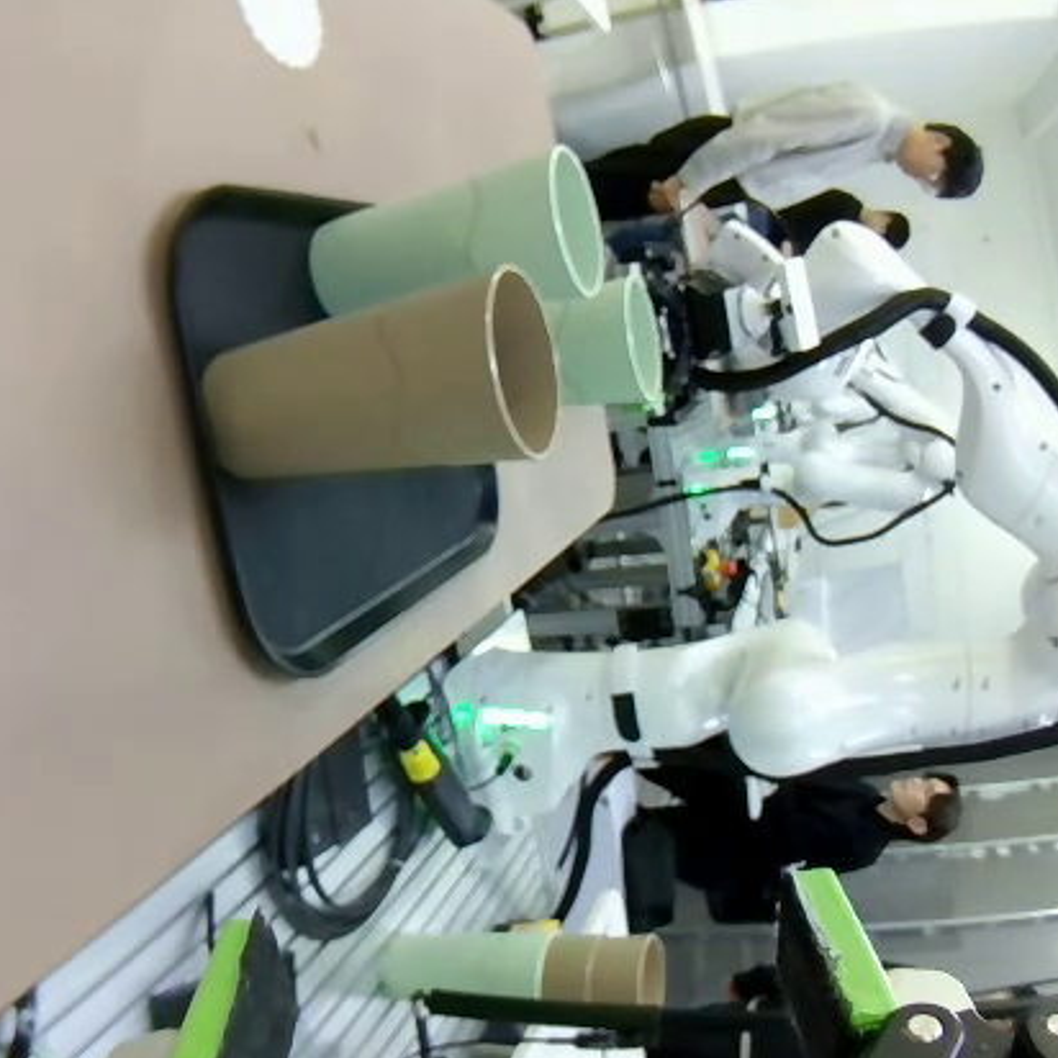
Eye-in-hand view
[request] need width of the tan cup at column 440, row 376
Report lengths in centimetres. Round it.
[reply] 7 cm
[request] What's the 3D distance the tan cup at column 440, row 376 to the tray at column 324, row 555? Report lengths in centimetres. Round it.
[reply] 18 cm
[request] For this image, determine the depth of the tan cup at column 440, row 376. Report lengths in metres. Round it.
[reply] 0.37 m
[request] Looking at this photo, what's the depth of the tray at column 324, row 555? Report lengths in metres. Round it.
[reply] 0.53 m
